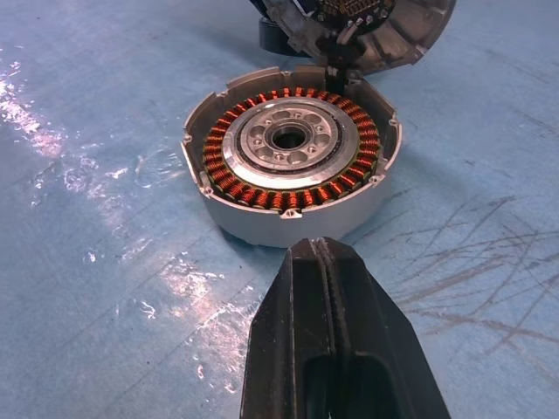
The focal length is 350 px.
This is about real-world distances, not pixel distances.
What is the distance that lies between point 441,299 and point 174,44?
25.0 cm

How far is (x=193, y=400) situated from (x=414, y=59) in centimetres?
15.4

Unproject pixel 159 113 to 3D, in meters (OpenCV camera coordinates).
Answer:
(-0.072, -0.060, 0.215)

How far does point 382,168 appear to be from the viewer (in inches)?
5.68

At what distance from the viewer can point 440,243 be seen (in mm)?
152

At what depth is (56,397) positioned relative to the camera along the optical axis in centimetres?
12.4

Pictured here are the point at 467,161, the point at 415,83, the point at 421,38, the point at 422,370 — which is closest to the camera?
the point at 422,370

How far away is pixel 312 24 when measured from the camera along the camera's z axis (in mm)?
158

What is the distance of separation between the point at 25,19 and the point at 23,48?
0.164ft

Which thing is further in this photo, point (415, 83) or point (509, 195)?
point (415, 83)

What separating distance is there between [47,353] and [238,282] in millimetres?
79

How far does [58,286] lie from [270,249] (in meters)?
0.095

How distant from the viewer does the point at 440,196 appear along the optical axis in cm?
16.6

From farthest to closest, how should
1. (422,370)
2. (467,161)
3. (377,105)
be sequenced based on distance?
1. (467,161)
2. (377,105)
3. (422,370)

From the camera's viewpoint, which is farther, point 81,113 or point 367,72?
point 81,113

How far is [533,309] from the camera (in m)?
0.133

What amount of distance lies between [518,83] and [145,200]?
23.2cm

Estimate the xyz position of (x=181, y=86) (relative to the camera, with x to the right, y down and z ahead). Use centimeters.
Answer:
(-6.2, -8.2, 23.0)

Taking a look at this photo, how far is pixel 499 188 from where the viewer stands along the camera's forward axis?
16.7 cm

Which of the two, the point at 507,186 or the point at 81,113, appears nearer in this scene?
the point at 507,186

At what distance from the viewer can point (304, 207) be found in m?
0.136

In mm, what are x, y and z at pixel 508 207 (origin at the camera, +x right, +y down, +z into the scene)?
(110, -1, 160)

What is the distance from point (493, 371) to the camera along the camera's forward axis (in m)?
0.122
